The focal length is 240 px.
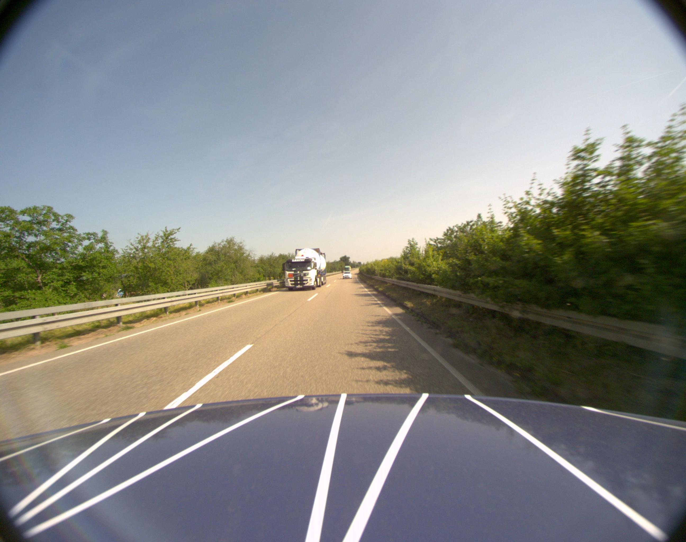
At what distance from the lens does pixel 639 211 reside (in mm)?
2897

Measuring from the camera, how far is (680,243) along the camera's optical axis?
7.10 ft

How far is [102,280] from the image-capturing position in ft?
107

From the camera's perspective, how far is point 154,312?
8.74 metres

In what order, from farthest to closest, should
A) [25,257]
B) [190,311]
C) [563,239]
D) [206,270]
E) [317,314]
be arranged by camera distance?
1. [206,270]
2. [25,257]
3. [190,311]
4. [317,314]
5. [563,239]

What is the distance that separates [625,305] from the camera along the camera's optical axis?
253cm

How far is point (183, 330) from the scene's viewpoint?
7.41 meters

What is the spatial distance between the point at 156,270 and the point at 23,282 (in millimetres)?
17093

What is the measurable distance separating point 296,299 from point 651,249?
44.8ft

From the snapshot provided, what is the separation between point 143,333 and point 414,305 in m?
9.11

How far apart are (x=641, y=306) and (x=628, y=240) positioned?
2.94 ft

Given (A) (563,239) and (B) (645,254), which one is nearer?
(B) (645,254)

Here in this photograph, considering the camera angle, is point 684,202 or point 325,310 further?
point 325,310

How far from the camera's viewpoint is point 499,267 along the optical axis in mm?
4972

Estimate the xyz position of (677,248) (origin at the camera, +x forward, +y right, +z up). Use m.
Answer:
(2.11, 2.92, 0.22)

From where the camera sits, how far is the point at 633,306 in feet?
7.99

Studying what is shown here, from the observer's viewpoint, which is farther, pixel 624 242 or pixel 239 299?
pixel 239 299

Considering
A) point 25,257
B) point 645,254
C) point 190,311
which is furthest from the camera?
point 25,257

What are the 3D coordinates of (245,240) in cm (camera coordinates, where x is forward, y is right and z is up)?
(5812, -2382, 790)

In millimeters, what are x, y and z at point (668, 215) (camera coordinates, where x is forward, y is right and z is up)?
(2487, 3352, 597)

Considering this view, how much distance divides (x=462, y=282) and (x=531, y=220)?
2.04 meters

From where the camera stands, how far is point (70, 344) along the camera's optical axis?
6358 mm

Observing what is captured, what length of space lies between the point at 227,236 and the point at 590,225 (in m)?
55.6
